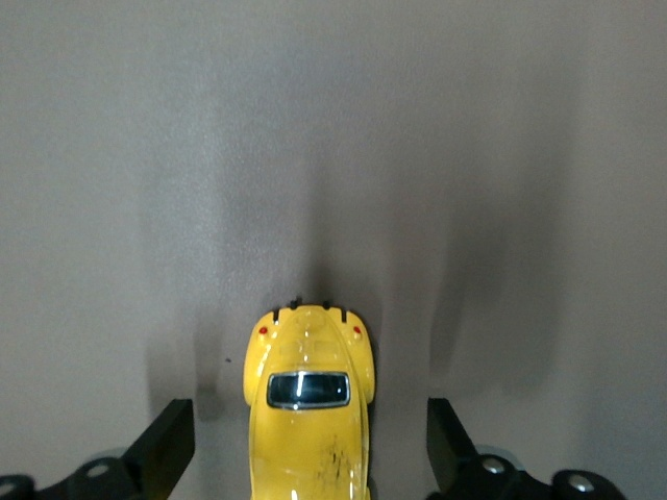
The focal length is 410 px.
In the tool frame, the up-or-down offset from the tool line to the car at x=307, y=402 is 0.8 inches up.
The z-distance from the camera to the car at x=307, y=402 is 4.8 inches.
